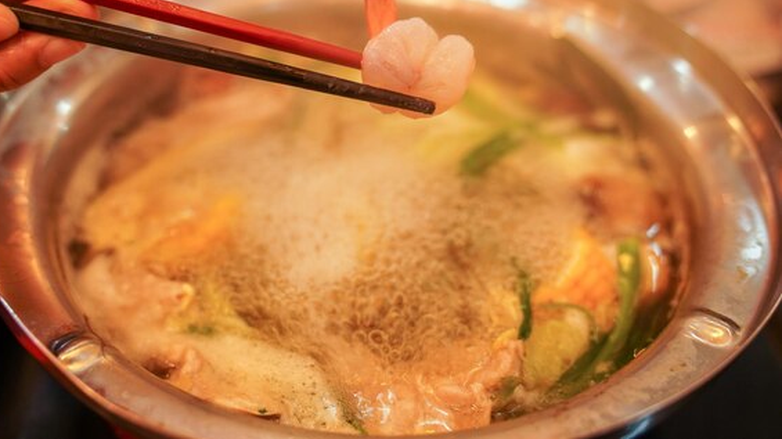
depth reading for the green onion at (487, 154): 17 inches
distance from the shrimp tail at (379, 3) to the pink shrimp flesh at (411, 53): 1 inch
